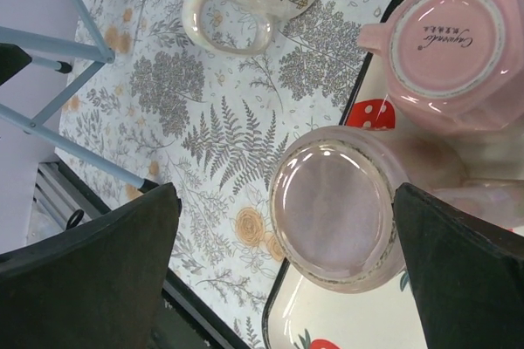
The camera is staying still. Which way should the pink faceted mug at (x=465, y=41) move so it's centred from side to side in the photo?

left

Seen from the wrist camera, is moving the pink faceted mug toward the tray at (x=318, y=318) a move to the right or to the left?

left

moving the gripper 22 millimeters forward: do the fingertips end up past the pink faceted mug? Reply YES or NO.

NO

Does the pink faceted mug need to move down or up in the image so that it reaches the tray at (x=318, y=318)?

down

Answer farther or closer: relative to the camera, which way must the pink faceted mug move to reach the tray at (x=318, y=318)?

farther

